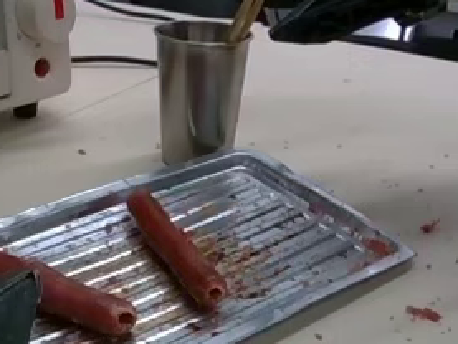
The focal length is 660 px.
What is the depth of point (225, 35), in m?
0.40
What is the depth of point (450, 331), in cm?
28.1
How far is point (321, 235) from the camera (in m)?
0.34
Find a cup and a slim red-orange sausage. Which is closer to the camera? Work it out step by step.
Cup: at (202, 65), depth ≈ 38.2 cm
Slim red-orange sausage: at (70, 300), depth ≈ 26.5 cm
Compare the depths: 26.5 < 38.2
Closer to the camera: slim red-orange sausage
